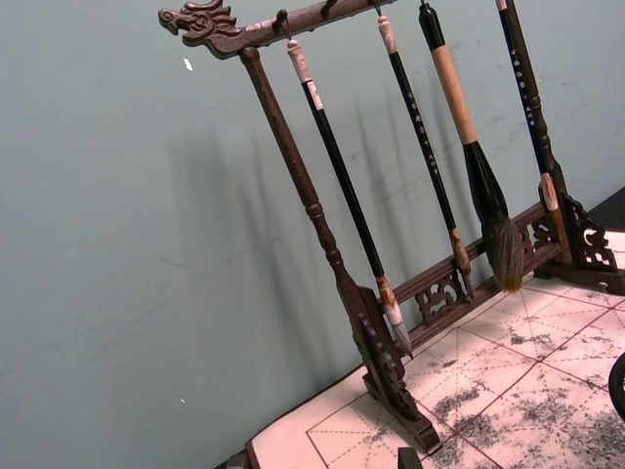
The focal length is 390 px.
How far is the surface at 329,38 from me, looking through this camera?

364 mm

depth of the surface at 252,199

358 mm

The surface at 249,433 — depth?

378 mm

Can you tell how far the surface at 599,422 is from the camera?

235 mm

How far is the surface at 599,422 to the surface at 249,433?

291 mm

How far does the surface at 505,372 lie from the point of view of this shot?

288 mm

